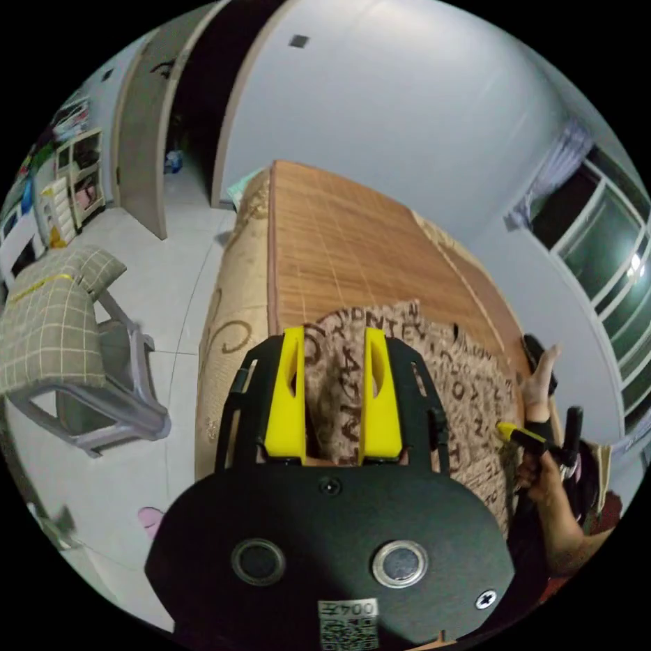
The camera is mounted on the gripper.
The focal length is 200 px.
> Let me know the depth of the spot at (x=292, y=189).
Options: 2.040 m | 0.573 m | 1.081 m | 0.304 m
0.573 m
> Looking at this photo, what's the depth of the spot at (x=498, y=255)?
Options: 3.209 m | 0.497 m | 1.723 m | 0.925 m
1.723 m
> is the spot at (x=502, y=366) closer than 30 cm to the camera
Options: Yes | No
No
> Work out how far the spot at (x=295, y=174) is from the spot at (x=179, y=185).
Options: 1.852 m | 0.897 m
1.852 m
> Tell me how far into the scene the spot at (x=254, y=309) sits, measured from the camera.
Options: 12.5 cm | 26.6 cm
26.6 cm
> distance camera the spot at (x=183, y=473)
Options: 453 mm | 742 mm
453 mm
